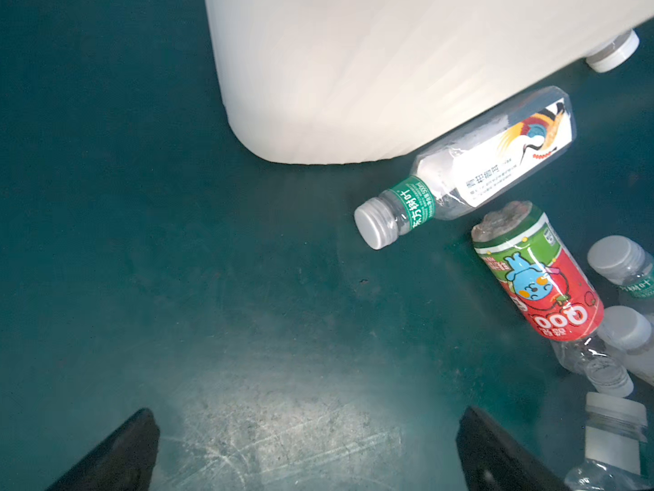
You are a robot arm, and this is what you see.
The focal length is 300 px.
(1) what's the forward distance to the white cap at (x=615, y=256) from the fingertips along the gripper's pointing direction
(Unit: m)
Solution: The white cap at (x=615, y=256): 0.206m.
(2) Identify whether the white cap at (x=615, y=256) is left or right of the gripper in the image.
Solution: Easy: right.
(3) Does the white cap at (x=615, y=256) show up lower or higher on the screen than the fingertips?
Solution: In the 2D image, the white cap at (x=615, y=256) appears higher than the fingertips.
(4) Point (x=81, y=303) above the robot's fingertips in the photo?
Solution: Yes.
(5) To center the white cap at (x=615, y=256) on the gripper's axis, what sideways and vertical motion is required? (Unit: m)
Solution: Go 0.316m right and 0.071m down.
